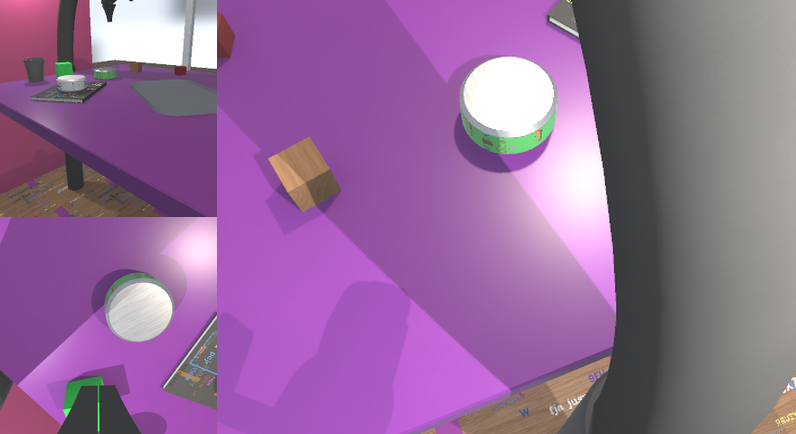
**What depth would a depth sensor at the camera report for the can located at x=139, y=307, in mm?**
About 266 mm

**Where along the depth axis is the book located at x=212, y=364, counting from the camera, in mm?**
About 344 mm

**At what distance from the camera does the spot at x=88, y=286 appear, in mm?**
About 286 mm

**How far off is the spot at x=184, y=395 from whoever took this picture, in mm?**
About 368 mm

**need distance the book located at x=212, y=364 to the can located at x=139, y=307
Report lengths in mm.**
About 168 mm

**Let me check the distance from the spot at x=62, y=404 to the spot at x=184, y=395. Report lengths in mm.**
About 204 mm

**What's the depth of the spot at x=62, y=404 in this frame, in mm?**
About 374 mm

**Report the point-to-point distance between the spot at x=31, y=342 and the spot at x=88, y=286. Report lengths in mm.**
About 117 mm

